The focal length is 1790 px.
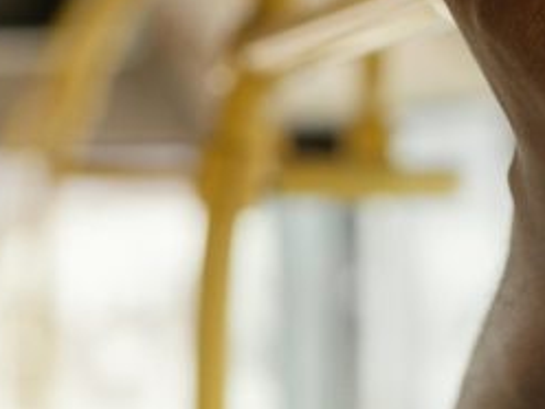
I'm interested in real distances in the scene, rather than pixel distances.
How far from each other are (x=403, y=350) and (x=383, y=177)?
3124 mm

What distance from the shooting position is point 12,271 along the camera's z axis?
5.16 m

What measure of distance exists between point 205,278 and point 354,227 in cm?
355

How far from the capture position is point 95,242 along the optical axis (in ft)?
25.4

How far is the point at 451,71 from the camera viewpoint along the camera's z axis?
12.3 feet

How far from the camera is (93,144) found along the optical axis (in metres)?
5.68

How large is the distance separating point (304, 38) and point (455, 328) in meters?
3.37

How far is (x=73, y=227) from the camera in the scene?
789 centimetres

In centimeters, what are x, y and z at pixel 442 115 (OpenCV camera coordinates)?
(45, -24, 481)

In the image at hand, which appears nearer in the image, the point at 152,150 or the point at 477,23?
the point at 477,23

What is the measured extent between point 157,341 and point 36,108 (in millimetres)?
2850

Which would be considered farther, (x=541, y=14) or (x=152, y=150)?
(x=152, y=150)

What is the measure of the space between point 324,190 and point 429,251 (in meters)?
2.91

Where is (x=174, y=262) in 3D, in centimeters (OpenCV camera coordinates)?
(-42, 25, 772)

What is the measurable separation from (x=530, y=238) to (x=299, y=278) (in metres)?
4.76

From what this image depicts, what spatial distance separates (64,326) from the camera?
761 cm

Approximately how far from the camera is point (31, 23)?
4399 mm

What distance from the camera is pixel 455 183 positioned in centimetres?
214

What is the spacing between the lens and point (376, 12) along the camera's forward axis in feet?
3.59

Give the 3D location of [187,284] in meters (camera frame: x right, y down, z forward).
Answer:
(-0.33, 0.31, 7.02)
